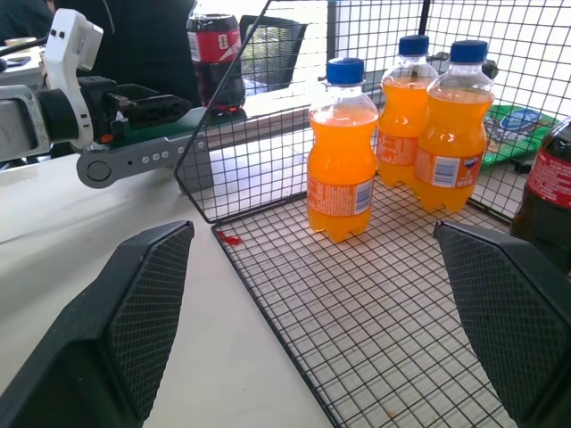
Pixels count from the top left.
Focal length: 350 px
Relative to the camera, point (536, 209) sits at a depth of 0.262 metres.
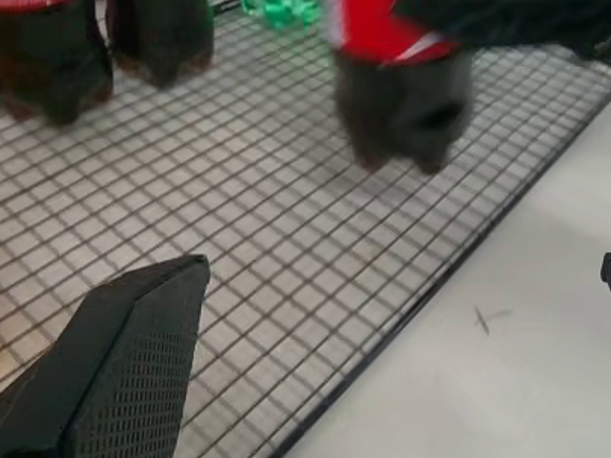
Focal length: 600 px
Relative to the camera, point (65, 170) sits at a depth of 0.299 metres.
